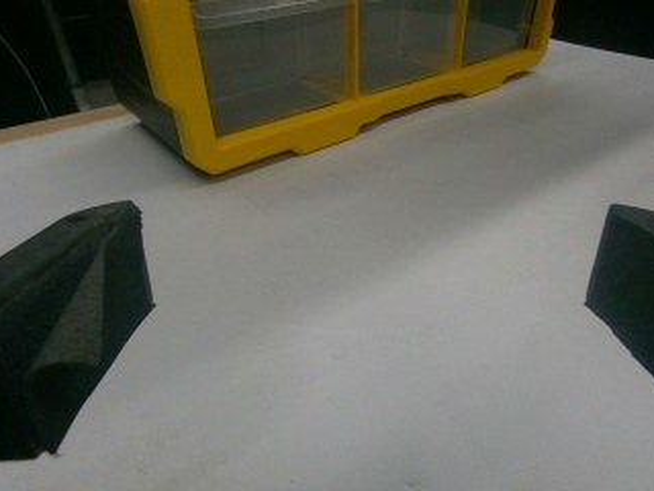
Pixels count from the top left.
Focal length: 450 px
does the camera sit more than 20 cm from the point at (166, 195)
Yep.

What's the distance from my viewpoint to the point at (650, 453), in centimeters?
About 14.0 cm.

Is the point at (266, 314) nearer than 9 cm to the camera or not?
Nope.

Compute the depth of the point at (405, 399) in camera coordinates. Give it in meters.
About 0.161 m.

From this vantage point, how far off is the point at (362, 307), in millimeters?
About 200 mm.

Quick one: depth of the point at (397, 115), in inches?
About 15.1 in.

